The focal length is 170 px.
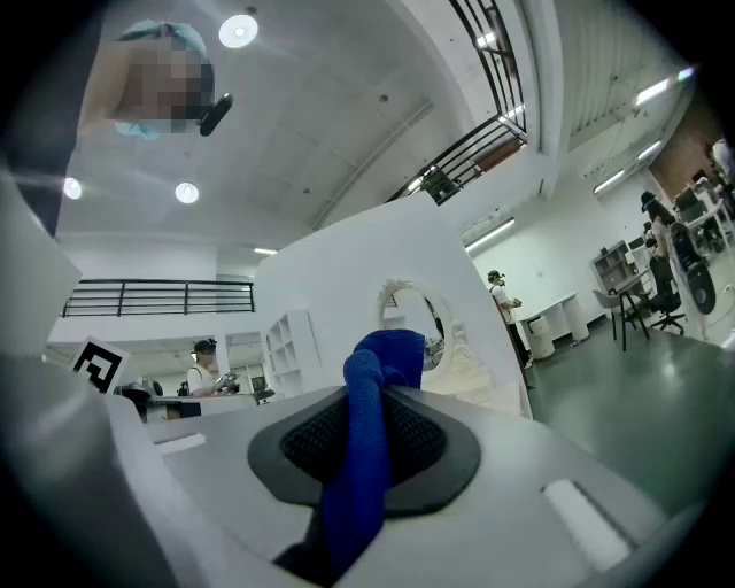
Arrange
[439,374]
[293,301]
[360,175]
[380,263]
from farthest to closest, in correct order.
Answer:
[360,175] → [293,301] → [380,263] → [439,374]

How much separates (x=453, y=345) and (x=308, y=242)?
186.9 cm

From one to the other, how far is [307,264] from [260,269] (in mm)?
1968

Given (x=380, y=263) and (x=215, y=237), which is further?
(x=215, y=237)

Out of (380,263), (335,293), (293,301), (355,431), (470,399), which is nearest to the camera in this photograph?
(355,431)

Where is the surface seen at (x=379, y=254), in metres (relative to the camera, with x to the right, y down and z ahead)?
(0.089, -0.324, 1.285)

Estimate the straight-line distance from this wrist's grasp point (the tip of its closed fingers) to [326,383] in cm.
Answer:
187.3

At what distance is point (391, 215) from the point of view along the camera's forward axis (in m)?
1.226

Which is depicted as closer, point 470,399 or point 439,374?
point 470,399

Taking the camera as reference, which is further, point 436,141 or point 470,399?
point 436,141

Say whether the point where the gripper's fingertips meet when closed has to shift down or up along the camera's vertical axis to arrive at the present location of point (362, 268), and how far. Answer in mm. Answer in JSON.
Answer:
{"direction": "up", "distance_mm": 290}

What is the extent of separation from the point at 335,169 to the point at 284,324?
427.1 centimetres

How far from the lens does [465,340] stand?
0.874m

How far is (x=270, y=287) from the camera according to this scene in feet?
9.001

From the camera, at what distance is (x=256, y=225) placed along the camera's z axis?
416.2 centimetres

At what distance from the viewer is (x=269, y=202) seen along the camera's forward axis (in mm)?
4094

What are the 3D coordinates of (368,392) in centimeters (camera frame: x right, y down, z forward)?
(0.0, 5.4, 9.2)

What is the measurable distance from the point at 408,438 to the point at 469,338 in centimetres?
97.2

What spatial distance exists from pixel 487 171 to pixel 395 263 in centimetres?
250.9

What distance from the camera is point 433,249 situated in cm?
101.4

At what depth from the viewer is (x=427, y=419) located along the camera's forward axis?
6.1 cm

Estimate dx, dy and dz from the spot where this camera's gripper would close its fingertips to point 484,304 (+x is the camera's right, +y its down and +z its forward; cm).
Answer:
(62.9, -1.2, 71.9)

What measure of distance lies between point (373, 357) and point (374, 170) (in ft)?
17.528

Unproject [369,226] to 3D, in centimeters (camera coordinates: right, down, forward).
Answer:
(1.2, -57.8, 136.1)

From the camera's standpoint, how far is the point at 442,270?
0.975 meters

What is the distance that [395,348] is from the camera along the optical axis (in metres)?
0.115

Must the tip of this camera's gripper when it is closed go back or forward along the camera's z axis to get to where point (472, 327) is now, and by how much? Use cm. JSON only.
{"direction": "forward", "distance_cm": 74.9}
